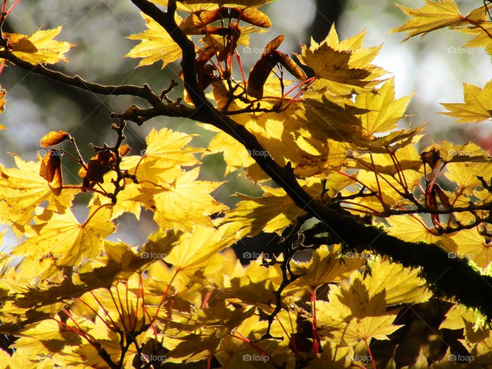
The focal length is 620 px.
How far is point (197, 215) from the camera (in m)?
0.409
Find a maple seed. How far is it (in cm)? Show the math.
Location: (269, 66)
Edges: (247, 90), (284, 54)
Apparent size = √((284 - 247)² + (90 - 54)²) = 52 px
Real size ≈ 3.3 cm
Depth = focal length · real size / apparent size = 620 · 3.3 / 52 = 39.3 cm
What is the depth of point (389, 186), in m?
0.441
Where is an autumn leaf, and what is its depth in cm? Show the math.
Location: (64, 242)
Edges: (21, 262), (110, 222)
Apparent size = √((110 - 21)² + (262 - 222)²) = 98 px
Real size ≈ 6.6 cm
Depth = focal length · real size / apparent size = 620 · 6.6 / 98 = 41.8 cm
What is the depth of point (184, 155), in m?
0.416
